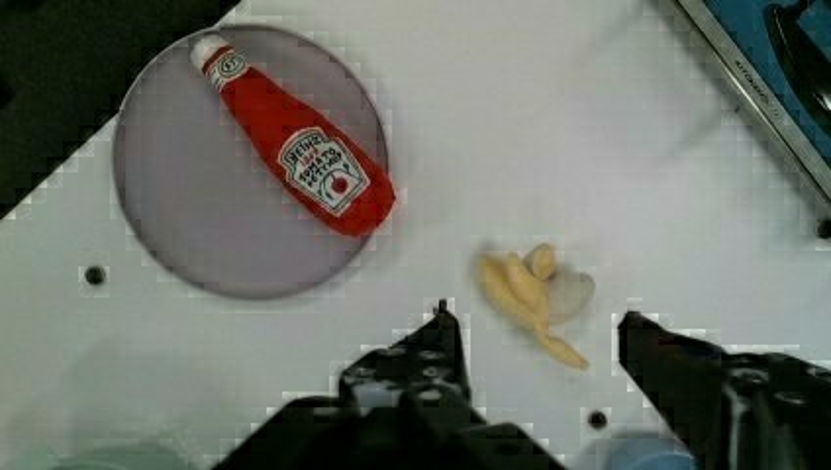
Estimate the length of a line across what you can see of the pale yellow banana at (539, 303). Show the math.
Physical size ≈ 6.9 cm
Opposite edges: (521, 325), (569, 271)
Apparent size = sqrt((569 - 521)^2 + (325 - 271)^2) = 72 px
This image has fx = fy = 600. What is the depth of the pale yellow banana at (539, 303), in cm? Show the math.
Distance = focal length * physical size / apparent size = 600 * 6.9 / 72 = 57.5 cm
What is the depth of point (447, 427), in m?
0.096
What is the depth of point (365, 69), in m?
0.570
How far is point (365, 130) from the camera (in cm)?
57.2
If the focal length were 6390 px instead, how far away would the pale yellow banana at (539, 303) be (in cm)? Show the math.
Distance = focal length * physical size / apparent size = 6390 * 6.9 / 72 = 612.4 cm
